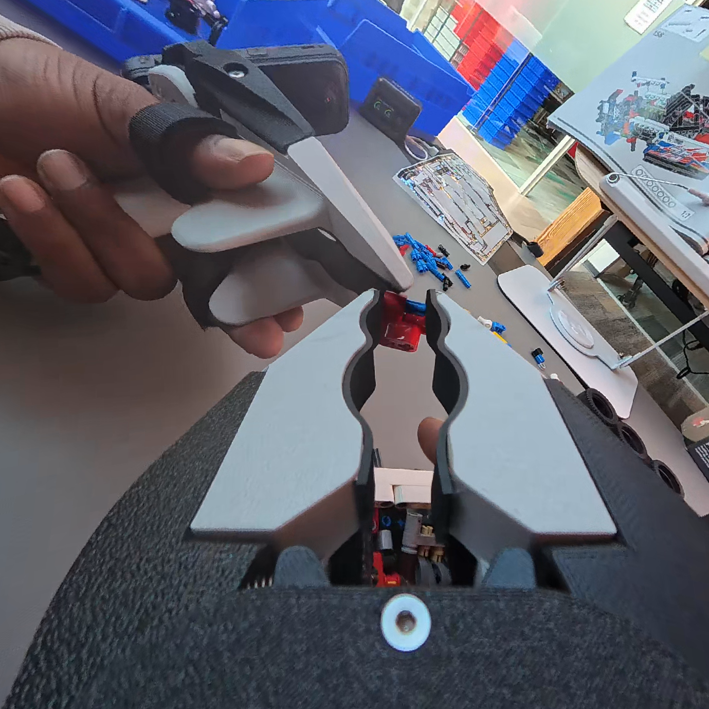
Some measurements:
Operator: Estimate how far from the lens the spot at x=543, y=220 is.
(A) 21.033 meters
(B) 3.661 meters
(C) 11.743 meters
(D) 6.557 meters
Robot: (B) 3.661 meters
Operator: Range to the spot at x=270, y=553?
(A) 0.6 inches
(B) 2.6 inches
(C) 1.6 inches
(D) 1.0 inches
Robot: (B) 2.6 inches
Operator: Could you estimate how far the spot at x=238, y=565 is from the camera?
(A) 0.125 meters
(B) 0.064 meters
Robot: (B) 0.064 meters
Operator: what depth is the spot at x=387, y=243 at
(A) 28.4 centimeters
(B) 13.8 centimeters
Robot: (B) 13.8 centimeters
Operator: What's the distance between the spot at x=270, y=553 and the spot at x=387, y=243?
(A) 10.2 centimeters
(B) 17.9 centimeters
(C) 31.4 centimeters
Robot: (A) 10.2 centimeters
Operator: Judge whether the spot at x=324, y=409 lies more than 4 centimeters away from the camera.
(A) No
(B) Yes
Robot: (B) Yes
